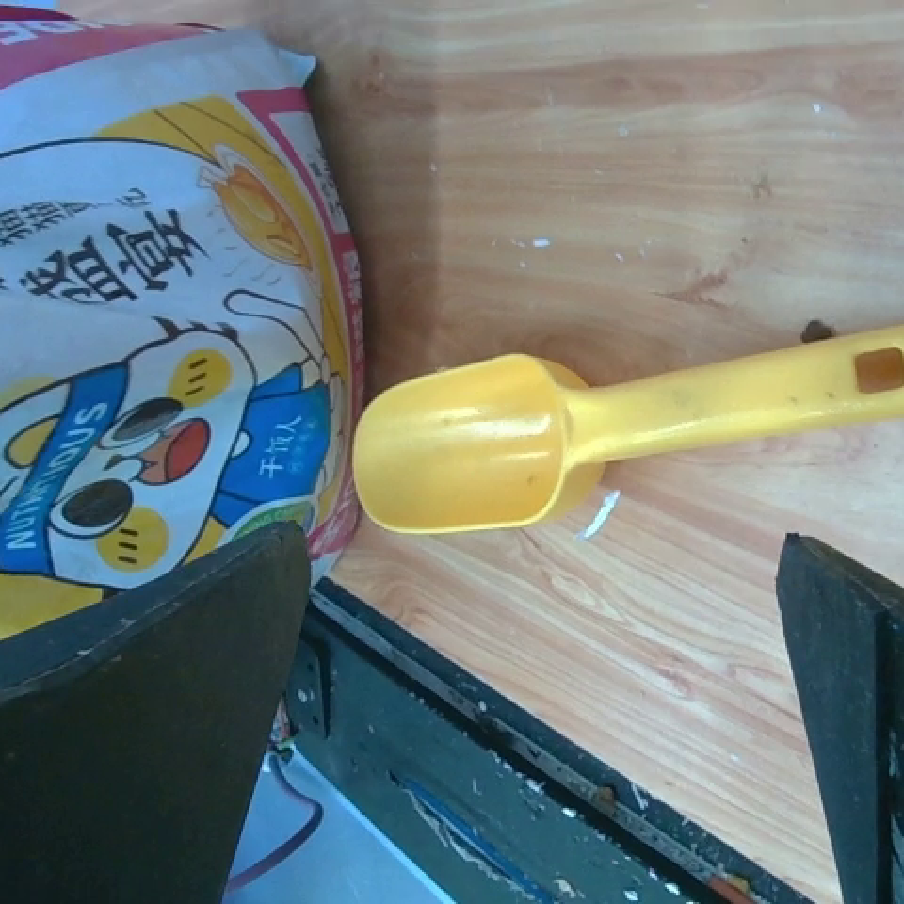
the yellow scoop seen at (488, 441) horizontal offset from tool tip: Left 2.4cm
the yellow scoop seen at (488, 441) depth: 29.0cm
the bag seen at (72, 334) approach depth from fingertips: 8.0cm
